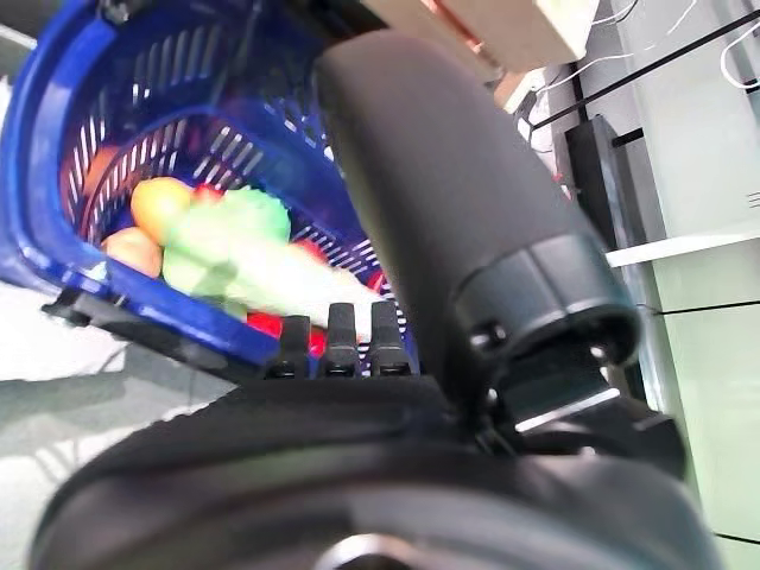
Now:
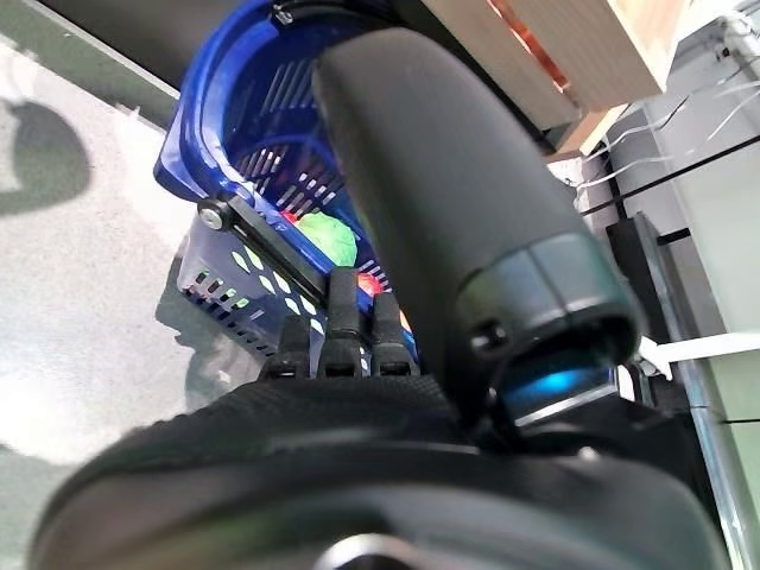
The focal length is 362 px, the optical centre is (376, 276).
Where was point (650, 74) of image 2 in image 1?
[562, 40]
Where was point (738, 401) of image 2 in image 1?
[671, 294]
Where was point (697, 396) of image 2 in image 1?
[636, 294]
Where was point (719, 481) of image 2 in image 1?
[648, 366]
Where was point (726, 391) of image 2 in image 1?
[662, 286]
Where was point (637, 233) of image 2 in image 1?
[594, 137]
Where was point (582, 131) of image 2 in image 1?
[507, 86]
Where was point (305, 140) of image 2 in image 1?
[205, 111]
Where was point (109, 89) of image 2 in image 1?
out of view
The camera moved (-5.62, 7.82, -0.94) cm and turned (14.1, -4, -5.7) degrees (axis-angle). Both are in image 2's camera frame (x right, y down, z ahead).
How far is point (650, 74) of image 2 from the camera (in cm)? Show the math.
Same point in image 1: (562, 40)
Lens distortion: small
With the camera's turn undone = (562, 40) rotated by (-14.1, 4, 5.7) degrees = (589, 163)
Parallax in y = 163 - 74 = 89 px
Pixels from centre = 163 - 276 = -113 px
Depth = (focal length * move down - pixels from centre * move ahead) / parallax = (362 * 7.82 - (-113) * (-0.94)) / 89 = (2830.84 - 106.22) / 89 = 2724.62 / 89 = 30.6 cm
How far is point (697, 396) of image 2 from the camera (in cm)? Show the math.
Same point in image 1: (636, 294)
Lens distortion: small
With the camera's turn undone = (636, 294) rotated by (-14.1, 4, 5.7) degrees = (684, 421)
Parallax in y = 421 - 396 = 25 px
Pixels from centre = 421 - 276 = 145 px
Depth = (focal length * move down - pixels from centre * move ahead) / parallax = (362 * 7.82 - 145 * (-0.94)) / 25 = (2830.84 - (-136.3)) / 25 = 2967.14 / 25 = 118.7 cm
